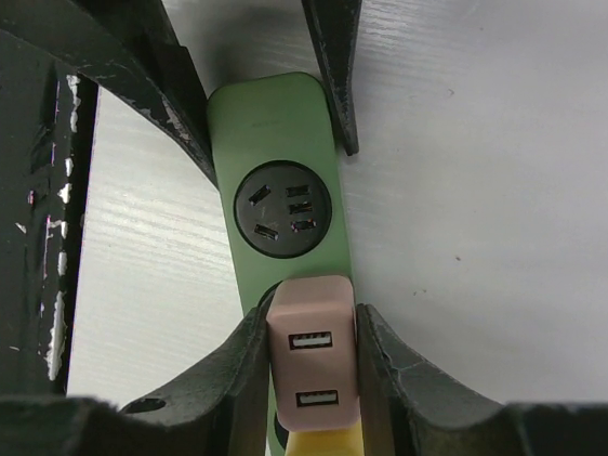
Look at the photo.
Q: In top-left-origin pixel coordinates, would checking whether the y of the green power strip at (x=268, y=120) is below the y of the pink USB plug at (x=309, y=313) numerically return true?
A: yes
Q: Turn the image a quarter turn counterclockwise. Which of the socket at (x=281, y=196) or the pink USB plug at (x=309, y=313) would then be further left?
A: the socket
